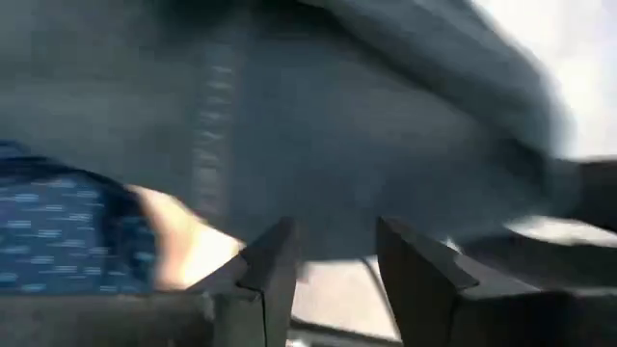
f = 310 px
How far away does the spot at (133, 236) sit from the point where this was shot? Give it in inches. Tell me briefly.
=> 9.0 inches, roughly.
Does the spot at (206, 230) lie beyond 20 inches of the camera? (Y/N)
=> N
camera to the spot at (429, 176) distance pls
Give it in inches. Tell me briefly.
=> It's roughly 9.8 inches from the lens.
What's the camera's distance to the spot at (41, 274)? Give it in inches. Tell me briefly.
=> Around 8.1 inches.
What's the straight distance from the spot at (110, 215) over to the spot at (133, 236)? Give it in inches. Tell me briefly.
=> It comes to 0.9 inches.
